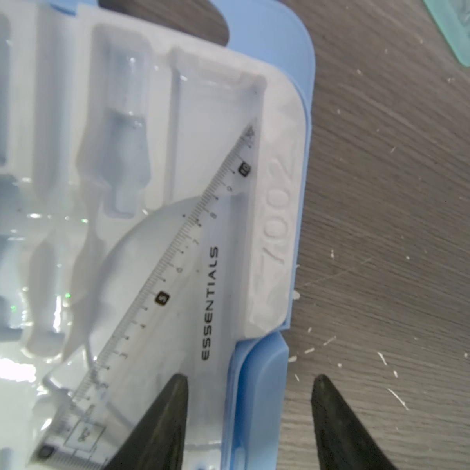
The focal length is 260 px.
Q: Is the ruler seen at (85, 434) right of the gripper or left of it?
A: Left
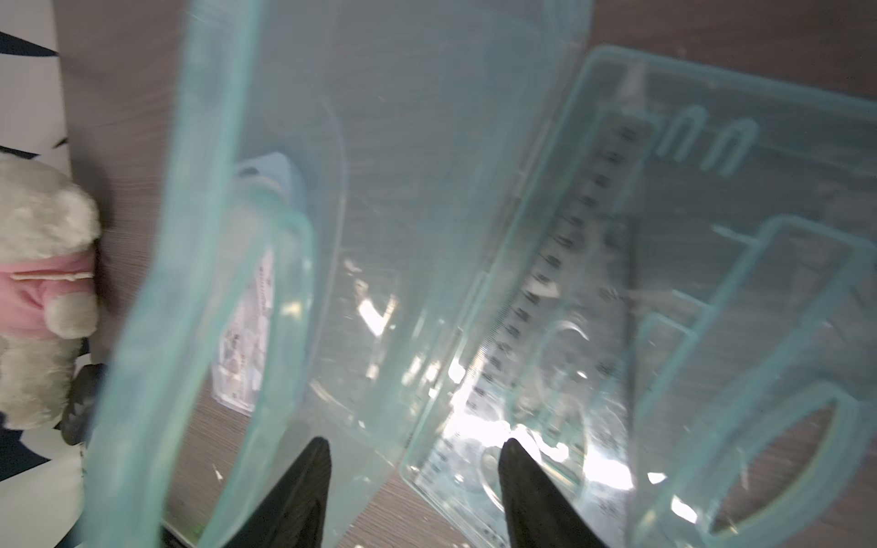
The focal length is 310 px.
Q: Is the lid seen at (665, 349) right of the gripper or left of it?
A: Right
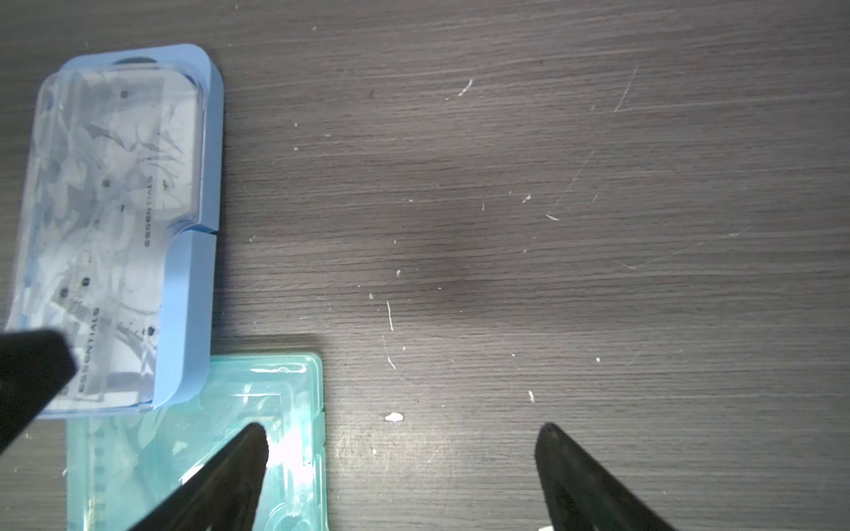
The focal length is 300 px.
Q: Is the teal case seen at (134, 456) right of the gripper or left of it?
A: Left
